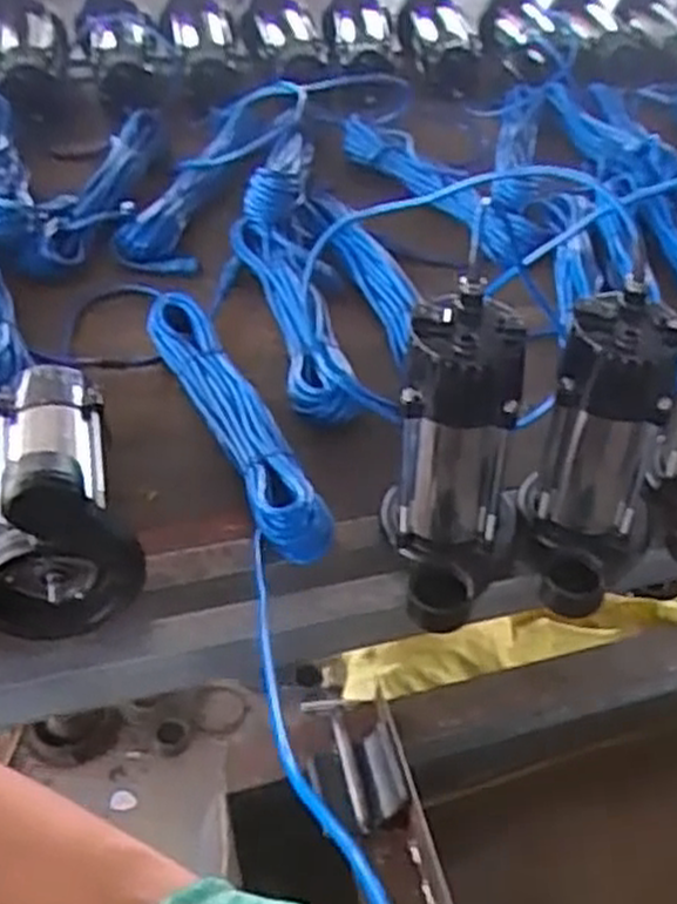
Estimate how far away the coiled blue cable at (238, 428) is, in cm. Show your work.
Opposite edges: (156, 295), (317, 559)
True span ≈ 29.7 cm
Span in pixels = √((317 - 156)² + (559 - 295)²) = 309 px
Focal length ≈ 910 px
Depth = focal length × true span / span in pixels = 910 × 29.7 / 309 = 87.5 cm
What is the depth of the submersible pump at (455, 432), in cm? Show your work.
Opposite edges: (464, 276), (441, 632)
True span ≈ 28.6 cm
Span in pixels = √((464 - 441)² + (632 - 276)²) = 357 px
Depth = focal length × true span / span in pixels = 910 × 28.6 / 357 = 72.9 cm
